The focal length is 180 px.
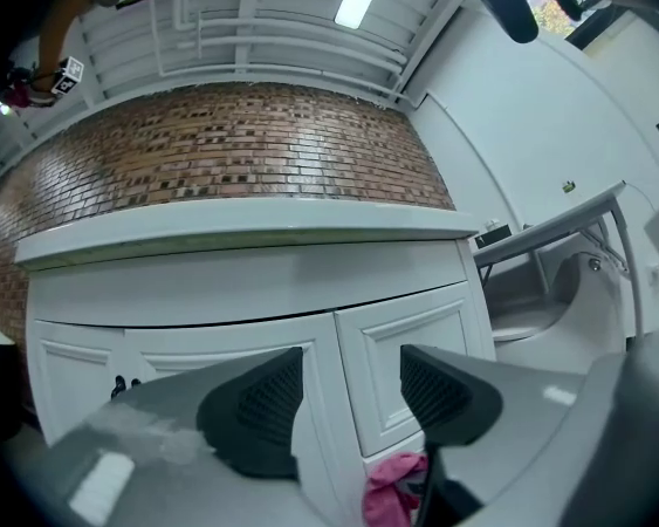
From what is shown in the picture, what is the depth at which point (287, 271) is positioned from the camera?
226mm

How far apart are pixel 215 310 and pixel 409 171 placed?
1.299 m

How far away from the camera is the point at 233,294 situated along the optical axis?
7.96 inches

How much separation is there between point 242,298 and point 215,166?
0.885 meters

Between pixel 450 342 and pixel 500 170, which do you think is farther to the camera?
pixel 500 170

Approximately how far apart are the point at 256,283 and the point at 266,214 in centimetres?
8.4

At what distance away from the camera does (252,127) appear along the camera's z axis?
2.820 feet

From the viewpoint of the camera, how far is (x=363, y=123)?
1098mm

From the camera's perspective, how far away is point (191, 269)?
7.72 inches

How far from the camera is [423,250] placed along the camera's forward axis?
11.48 inches

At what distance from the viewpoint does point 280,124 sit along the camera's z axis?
0.911m

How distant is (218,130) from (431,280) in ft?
4.196

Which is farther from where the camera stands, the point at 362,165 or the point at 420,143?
the point at 420,143

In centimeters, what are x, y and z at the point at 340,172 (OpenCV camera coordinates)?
(5.2, -50.0, 90.1)

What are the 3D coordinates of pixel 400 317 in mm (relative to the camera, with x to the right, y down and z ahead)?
(104, 82, 243)

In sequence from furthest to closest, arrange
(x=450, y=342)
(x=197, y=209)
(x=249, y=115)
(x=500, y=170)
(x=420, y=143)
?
(x=420, y=143) > (x=249, y=115) > (x=500, y=170) > (x=450, y=342) > (x=197, y=209)

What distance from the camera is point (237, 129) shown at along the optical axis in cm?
83.3

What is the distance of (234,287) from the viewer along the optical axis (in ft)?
0.672

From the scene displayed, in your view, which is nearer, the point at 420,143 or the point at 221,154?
the point at 221,154

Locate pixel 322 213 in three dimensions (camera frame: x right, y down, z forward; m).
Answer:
(-0.009, -0.063, 0.219)

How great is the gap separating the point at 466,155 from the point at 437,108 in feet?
1.819

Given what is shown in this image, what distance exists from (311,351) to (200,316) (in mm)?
141

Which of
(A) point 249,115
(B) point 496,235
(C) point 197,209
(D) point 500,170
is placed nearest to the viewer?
(C) point 197,209
